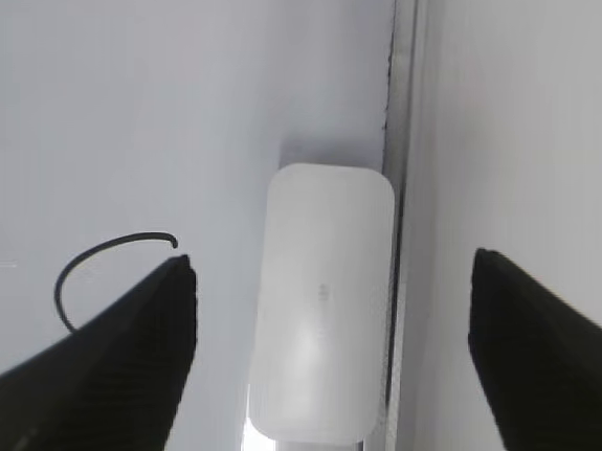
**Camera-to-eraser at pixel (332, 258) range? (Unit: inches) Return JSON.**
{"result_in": 10.3}

